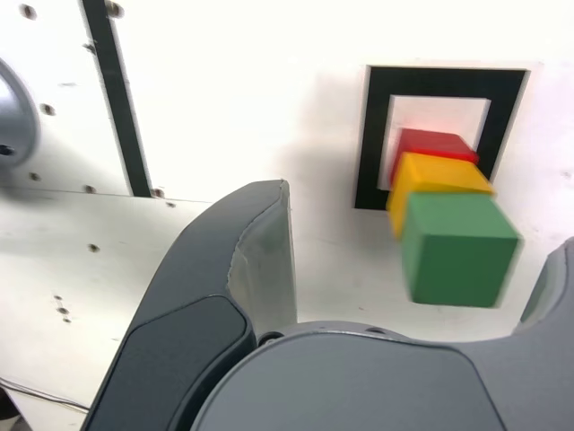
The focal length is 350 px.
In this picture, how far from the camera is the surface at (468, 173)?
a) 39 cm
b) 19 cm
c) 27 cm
b
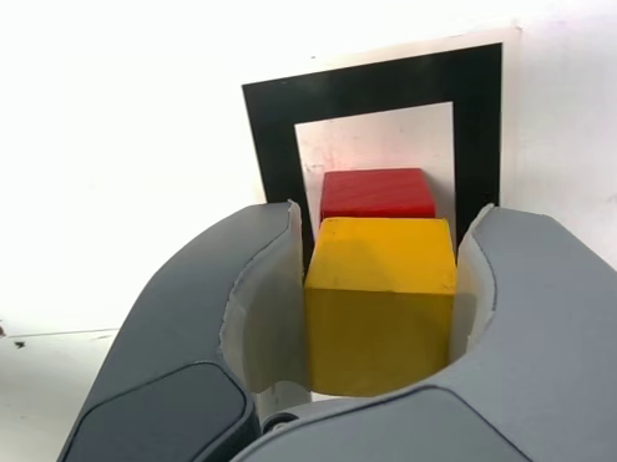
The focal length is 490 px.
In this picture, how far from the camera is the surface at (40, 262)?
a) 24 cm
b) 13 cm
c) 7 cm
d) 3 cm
a
